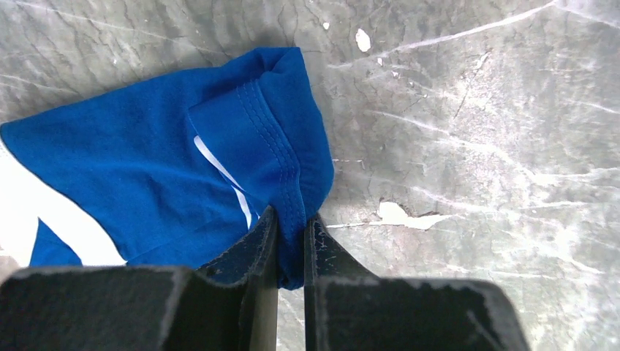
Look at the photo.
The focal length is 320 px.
The blue fabric at (106, 146) lies to the gripper's left.
Along where the gripper points, the separation between its tips and the blue fabric at (106, 146) is two centimetres.
